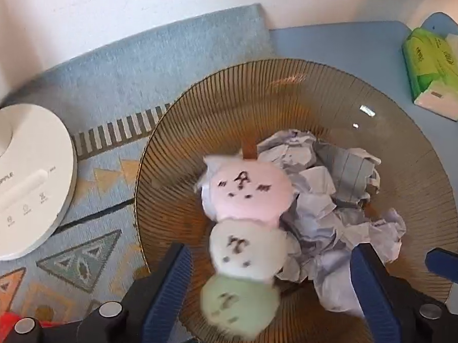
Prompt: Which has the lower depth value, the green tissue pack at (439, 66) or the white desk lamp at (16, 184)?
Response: white desk lamp

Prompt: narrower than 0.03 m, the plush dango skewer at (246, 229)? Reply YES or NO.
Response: NO

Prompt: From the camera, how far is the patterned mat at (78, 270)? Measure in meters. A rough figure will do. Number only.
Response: 0.22

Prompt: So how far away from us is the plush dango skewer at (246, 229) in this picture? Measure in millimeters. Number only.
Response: 189

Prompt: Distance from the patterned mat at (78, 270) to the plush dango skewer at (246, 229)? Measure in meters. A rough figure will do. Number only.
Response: 0.16

